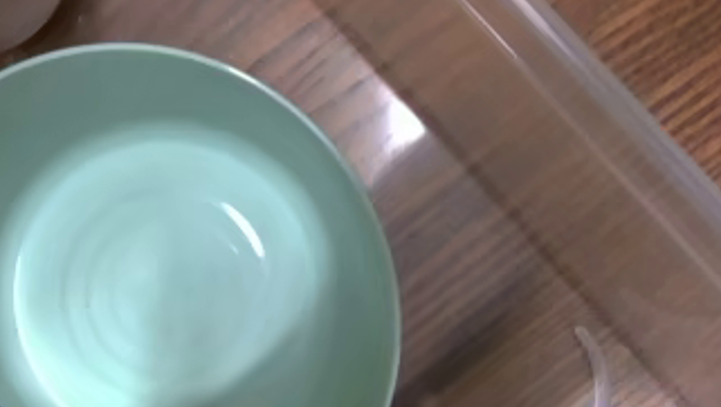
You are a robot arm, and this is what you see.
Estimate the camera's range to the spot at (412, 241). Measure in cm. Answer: Roughly 21.0 centimeters.
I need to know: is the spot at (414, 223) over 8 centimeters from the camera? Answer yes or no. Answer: Yes.
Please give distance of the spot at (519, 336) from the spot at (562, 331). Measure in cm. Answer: Roughly 1.2 centimeters.
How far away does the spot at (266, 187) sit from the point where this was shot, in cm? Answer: Roughly 21.0 centimeters.
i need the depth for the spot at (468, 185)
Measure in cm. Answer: Roughly 21.0 centimeters.
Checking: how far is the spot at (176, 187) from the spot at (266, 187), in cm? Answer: Roughly 2.7 centimeters.
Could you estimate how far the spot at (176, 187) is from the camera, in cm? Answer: Roughly 21.1 centimeters.
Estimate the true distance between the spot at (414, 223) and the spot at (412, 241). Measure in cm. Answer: Roughly 0.5 centimeters.
